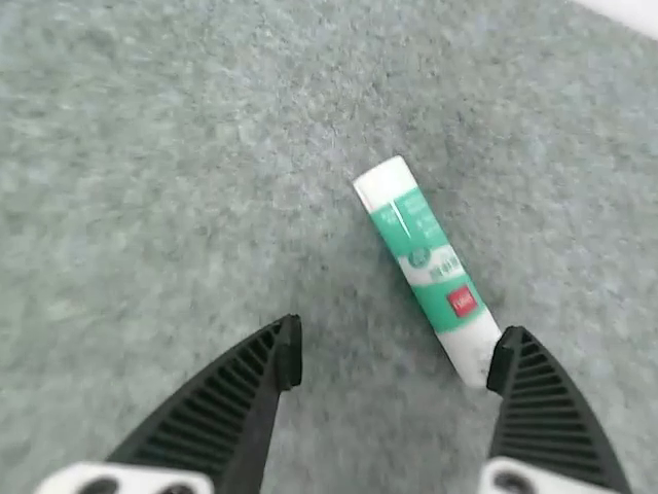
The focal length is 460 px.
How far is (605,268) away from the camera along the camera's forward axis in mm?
208

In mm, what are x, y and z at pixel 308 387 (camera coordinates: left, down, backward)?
(10, 48, -158)

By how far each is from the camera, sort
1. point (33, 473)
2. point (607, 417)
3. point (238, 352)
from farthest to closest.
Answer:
point (607, 417)
point (33, 473)
point (238, 352)

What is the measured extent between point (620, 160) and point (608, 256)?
0.162 ft

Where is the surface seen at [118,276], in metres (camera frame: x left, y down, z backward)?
(0.069, 0.009, -0.145)

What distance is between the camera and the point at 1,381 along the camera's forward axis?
13.1cm

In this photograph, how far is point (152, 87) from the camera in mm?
159

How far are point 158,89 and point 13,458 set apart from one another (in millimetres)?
121

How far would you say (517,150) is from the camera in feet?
0.667

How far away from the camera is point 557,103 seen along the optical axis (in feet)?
0.707

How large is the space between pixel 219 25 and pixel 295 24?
0.095 ft

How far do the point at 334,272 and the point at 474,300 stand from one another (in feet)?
0.163

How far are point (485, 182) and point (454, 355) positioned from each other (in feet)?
0.247

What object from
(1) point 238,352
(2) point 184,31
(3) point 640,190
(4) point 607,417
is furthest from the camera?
(3) point 640,190

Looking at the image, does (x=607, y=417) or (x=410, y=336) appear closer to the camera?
(x=410, y=336)

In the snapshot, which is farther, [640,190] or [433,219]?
[640,190]

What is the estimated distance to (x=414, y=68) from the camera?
194 mm

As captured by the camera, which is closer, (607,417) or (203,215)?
(203,215)

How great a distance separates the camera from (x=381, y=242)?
0.176 m

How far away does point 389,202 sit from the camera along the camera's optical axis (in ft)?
0.511

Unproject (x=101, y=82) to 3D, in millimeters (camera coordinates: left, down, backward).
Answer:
(79, -54, -154)

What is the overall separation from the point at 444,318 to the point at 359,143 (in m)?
0.073

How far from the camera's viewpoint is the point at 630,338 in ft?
0.675
